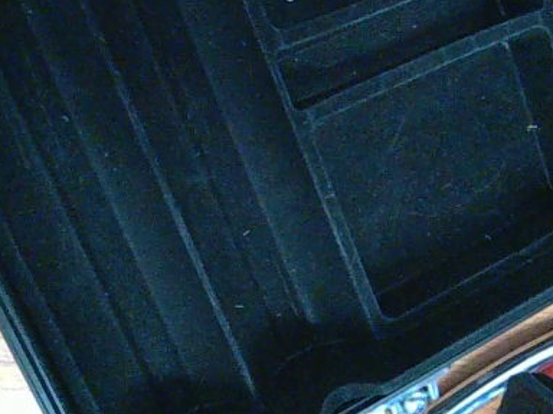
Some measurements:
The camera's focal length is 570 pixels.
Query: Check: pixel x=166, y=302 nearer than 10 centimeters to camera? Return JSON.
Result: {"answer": false}
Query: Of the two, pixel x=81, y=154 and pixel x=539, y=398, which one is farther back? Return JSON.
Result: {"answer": "pixel x=81, y=154"}
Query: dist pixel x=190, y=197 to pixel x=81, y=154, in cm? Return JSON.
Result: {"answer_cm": 4}
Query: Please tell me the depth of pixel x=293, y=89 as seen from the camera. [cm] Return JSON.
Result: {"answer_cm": 18}
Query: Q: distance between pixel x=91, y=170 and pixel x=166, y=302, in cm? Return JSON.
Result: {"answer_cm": 5}
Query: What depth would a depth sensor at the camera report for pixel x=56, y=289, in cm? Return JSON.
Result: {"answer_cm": 16}
